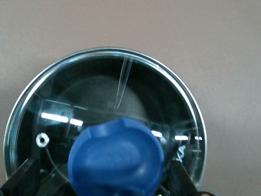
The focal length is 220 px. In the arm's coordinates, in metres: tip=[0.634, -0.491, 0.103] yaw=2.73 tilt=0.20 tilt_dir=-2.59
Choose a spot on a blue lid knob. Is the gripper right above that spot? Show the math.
Blue lid knob: at (116, 163)
Spot straight below the gripper: (104, 172)
Offset right in the picture ≈ 0.006 m
Offset up in the picture ≈ 0.014 m
Picture right, in the arm's axes = (cos(yaw), sin(yaw)) = (cos(2.73), sin(2.73)) = (-0.916, 0.400)
Picture up, in the arm's axes = (-sin(yaw), cos(yaw)) = (-0.400, -0.916)
Move = offset right × picture right + offset up × picture up = 0.006 × (-0.916, 0.400) + 0.014 × (-0.400, -0.916) = (-0.011, -0.010) m
Target = tip + move = (0.634, -0.491) + (-0.011, -0.010) = (0.623, -0.501) m
Length of the move = √((-0.011)² + (-0.010)²) = 0.015 m
Lined up (within 0.02 m)? 0.015 < 0.02, so yes
